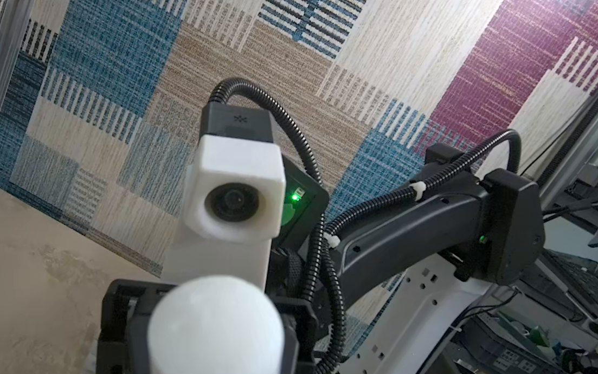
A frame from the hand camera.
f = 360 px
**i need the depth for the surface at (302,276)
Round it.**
Depth: 11 inches.

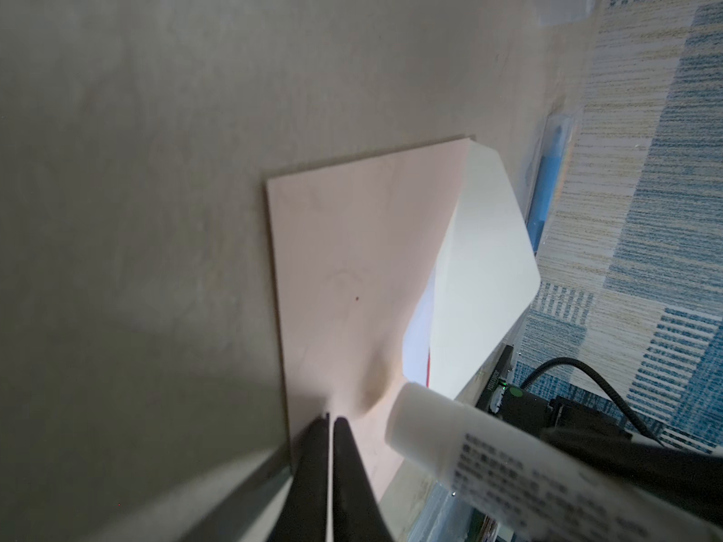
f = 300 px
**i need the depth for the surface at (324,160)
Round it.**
Depth: 3 inches.

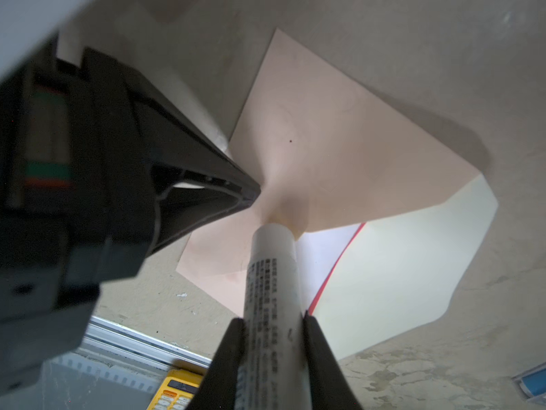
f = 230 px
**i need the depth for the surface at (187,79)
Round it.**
Depth: 4 inches.

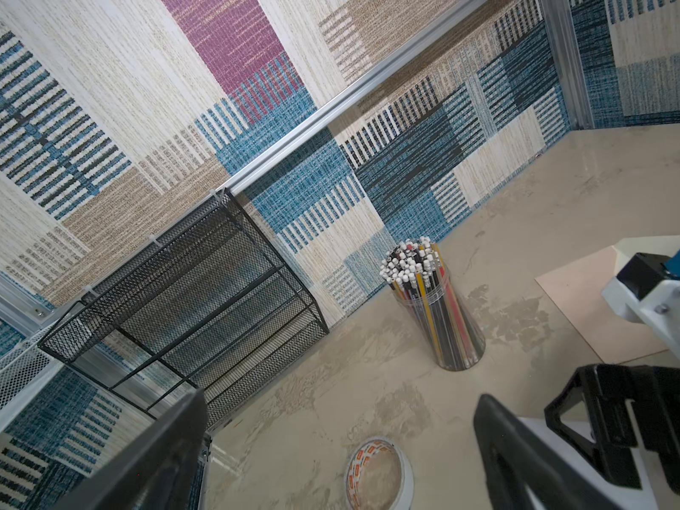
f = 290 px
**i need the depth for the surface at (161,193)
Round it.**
Depth: 21 inches.

